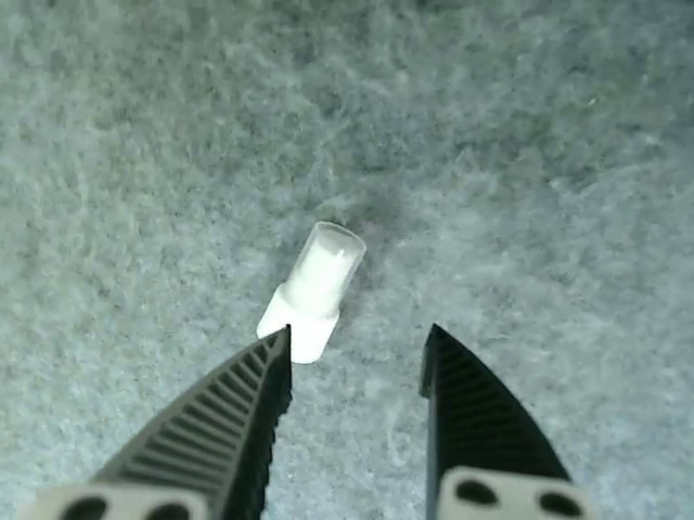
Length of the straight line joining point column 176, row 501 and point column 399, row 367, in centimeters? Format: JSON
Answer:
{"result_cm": 13.0}
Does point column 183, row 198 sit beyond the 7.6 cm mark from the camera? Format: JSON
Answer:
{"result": true}
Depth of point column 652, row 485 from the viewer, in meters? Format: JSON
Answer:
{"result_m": 0.191}
